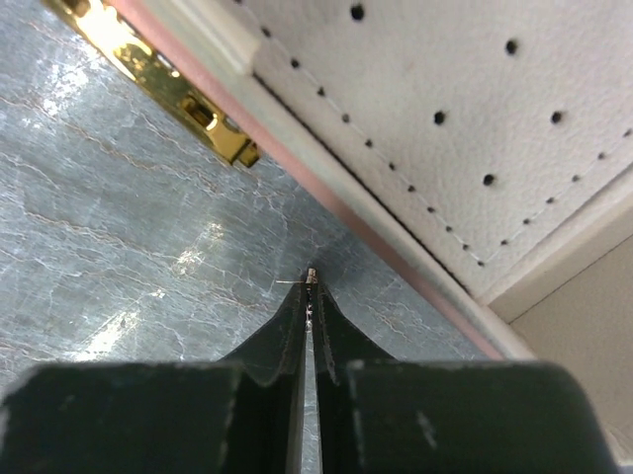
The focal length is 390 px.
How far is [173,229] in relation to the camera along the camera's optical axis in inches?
5.36

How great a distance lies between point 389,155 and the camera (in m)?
0.050

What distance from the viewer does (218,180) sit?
0.130 m

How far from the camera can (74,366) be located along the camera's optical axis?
35 millimetres

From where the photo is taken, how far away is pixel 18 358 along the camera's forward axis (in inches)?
6.02

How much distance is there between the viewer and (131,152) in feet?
0.405

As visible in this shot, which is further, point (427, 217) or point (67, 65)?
point (67, 65)

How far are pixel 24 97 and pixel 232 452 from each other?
0.124m

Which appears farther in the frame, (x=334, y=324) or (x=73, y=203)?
(x=73, y=203)

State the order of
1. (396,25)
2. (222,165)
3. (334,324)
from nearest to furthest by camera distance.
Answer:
1. (396,25)
2. (334,324)
3. (222,165)

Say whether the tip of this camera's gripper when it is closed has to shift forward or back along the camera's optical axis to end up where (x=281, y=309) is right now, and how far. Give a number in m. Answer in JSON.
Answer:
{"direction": "back", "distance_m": 0.034}

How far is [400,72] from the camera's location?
1.80 inches

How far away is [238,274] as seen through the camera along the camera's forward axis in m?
0.147

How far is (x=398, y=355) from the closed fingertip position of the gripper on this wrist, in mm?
56

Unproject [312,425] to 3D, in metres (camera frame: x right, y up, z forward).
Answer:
(-0.001, -0.091, 0.187)

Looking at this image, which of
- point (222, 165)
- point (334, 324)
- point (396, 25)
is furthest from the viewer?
point (222, 165)

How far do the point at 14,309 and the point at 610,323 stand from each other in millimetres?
193

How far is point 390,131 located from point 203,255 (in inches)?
4.25

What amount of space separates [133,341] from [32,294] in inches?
1.57

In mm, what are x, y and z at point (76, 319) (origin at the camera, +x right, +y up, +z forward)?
(-92, -32, 148)

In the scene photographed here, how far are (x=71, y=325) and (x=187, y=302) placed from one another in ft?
0.151

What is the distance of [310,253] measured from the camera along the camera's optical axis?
14.6 centimetres

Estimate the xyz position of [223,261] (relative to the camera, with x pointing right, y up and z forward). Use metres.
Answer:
(-0.034, -0.009, 0.144)

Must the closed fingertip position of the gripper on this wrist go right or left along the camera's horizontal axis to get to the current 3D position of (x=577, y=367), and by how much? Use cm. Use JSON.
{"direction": "right", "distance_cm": 6.7}

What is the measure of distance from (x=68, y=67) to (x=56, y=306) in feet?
0.284

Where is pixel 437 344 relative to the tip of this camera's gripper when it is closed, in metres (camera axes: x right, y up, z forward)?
(0.057, -0.027, 0.023)
